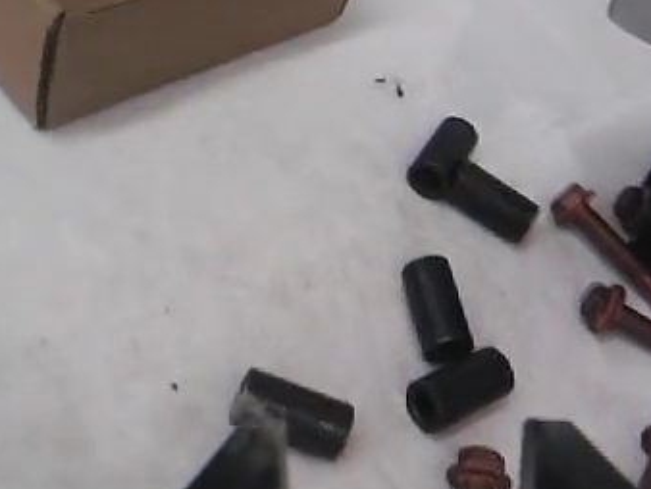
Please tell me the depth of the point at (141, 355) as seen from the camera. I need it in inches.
around 11.0 in
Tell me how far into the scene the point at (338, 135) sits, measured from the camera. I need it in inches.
around 14.1 in
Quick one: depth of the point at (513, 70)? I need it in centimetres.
around 41.9 cm
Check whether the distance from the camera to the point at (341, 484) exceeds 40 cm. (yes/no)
no
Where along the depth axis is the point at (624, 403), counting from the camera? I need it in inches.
around 12.8 in
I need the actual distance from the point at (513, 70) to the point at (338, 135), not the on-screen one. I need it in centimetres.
around 10.6 cm
